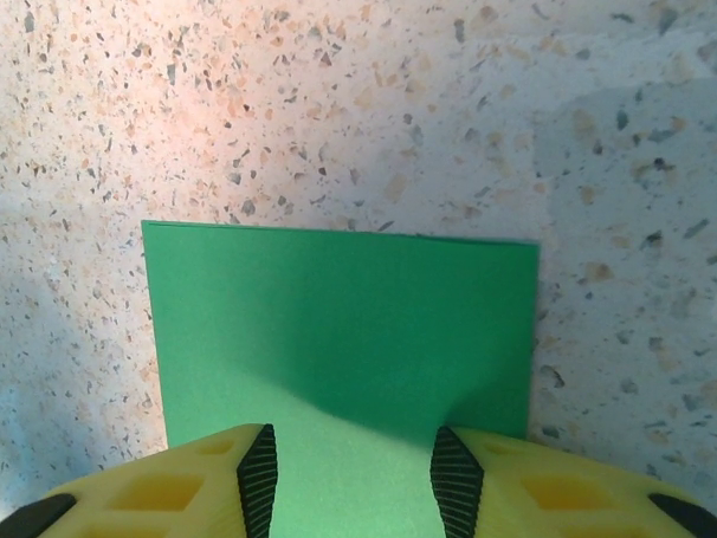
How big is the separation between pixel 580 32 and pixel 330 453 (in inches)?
3.68

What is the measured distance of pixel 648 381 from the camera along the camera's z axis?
7.3cm

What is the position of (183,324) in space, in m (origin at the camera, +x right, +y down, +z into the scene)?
(-0.045, 0.014, 0.119)

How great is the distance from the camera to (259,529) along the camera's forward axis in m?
0.080

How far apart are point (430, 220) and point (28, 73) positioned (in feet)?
0.403

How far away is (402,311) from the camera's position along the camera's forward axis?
0.292 ft

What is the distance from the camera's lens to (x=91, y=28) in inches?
4.45

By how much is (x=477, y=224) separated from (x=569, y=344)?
2.5 cm

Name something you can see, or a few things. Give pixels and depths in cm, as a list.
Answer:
- flat green paper (338, 329): 9.7 cm

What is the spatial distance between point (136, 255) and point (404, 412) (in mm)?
81

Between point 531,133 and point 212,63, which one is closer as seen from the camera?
point 531,133

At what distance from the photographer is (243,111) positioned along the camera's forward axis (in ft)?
0.321

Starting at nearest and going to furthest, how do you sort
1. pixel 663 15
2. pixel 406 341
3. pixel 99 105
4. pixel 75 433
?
pixel 663 15 < pixel 406 341 < pixel 99 105 < pixel 75 433

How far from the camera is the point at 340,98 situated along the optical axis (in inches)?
3.44

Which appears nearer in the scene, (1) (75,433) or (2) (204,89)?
(2) (204,89)

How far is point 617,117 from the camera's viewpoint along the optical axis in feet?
0.224

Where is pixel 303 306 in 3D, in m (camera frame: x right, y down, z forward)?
(-0.012, 0.008, 0.100)

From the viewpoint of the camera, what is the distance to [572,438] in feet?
0.265
